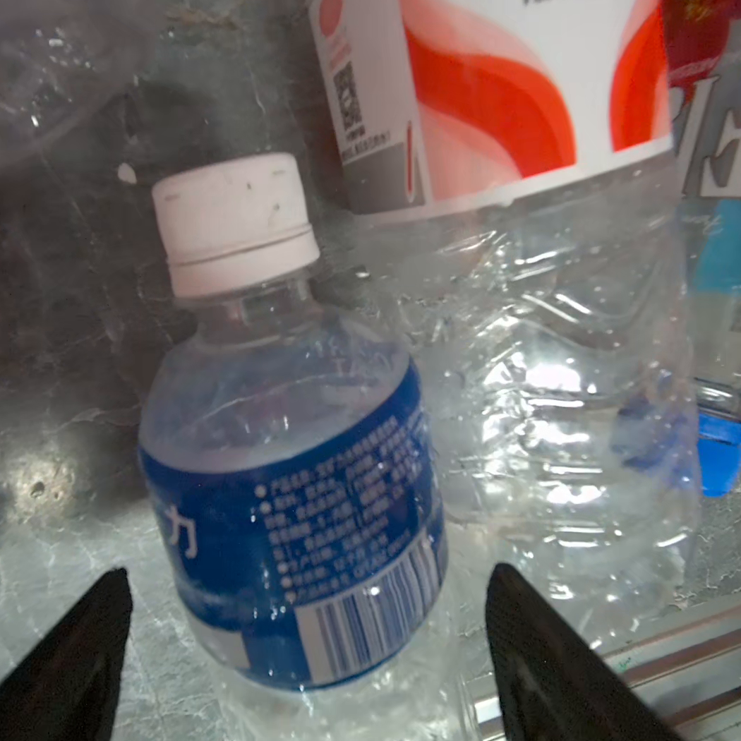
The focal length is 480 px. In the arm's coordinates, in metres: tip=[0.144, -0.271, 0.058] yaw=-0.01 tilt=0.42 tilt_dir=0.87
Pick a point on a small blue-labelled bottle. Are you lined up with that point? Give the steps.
Small blue-labelled bottle: pixel (289, 488)
Where the gripper would land: (304, 598)
Gap right in the picture ≈ -0.005 m
Gap up in the picture ≈ 0.026 m
Picture right, in the arm's axes = (cos(yaw), sin(yaw)) = (cos(-0.01), sin(-0.01)) = (1.000, -0.010)
Picture up, in the arm's axes = (-sin(yaw), cos(yaw)) = (0.010, 1.000)
Move = gap right * picture right + gap up * picture up = -0.005 * (1.000, -0.010) + 0.026 * (0.010, 1.000) = (-0.005, 0.026) m
Goal = tip + move = (0.144, -0.271) + (-0.005, 0.026) = (0.139, -0.245) m
Length of the move = sqrt((-0.005)^2 + 0.026^2) = 0.026 m
Lined up (within 0.02 m)? 0.026 >= 0.02, so no
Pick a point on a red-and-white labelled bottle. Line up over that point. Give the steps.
Red-and-white labelled bottle: pixel (494, 63)
Where the gripper would land: (304, 598)
Gap right in the picture ≈ 0.030 m
Gap up in the picture ≈ 0.092 m
Picture right, in the arm's axes = (cos(yaw), sin(yaw)) = (cos(-0.01), sin(-0.01)) = (1.000, -0.010)
Picture up, in the arm's axes = (-sin(yaw), cos(yaw)) = (0.010, 1.000)
Move = gap right * picture right + gap up * picture up = 0.030 * (1.000, -0.010) + 0.092 * (0.010, 1.000) = (0.031, 0.092) m
Goal = tip + move = (0.144, -0.271) + (0.031, 0.092) = (0.175, -0.179) m
Length of the move = sqrt(0.031^2 + 0.092^2) = 0.097 m
Lined up to begin with (within 0.02 m)? 0.097 >= 0.02, so no
